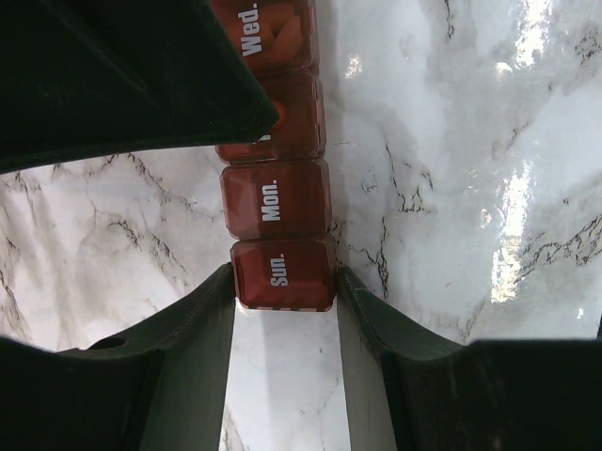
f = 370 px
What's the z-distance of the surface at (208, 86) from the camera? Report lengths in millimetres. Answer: around 95mm
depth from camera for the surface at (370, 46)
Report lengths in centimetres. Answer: around 13cm
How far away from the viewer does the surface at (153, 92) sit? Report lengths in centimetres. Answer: around 9cm
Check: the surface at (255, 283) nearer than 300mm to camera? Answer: yes
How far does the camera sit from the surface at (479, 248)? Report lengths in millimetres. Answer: around 139mm
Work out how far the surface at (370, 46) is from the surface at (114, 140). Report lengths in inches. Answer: around 4in
